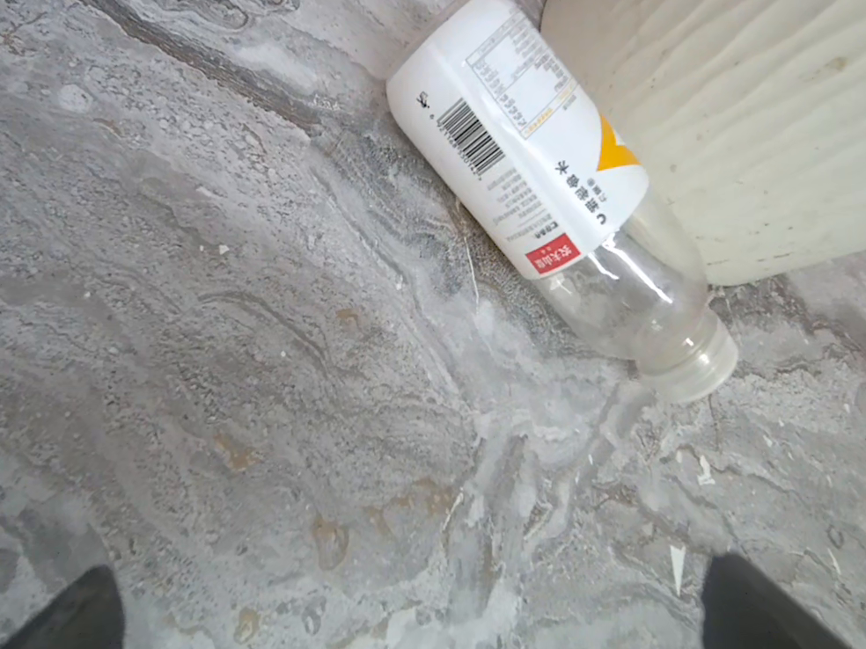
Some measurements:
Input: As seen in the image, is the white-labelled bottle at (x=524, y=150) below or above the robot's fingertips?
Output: above
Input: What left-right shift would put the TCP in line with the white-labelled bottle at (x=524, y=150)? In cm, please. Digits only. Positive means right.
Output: 4
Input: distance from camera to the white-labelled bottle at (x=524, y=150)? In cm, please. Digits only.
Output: 21
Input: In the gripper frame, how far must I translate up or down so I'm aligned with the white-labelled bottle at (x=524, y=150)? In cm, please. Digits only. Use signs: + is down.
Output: -2
